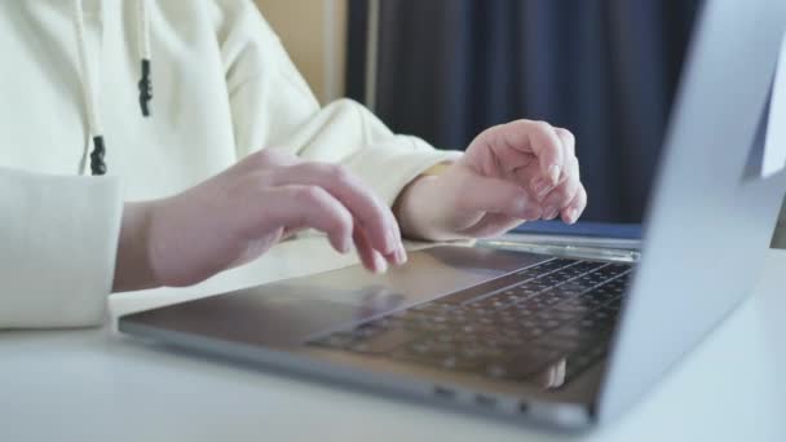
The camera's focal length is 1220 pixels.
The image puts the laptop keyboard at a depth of 0.71 m.
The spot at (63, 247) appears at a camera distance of 0.81 m.
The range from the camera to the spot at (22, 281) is 0.79 m.
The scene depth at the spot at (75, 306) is 0.79 m.
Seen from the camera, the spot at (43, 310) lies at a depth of 0.78 m.
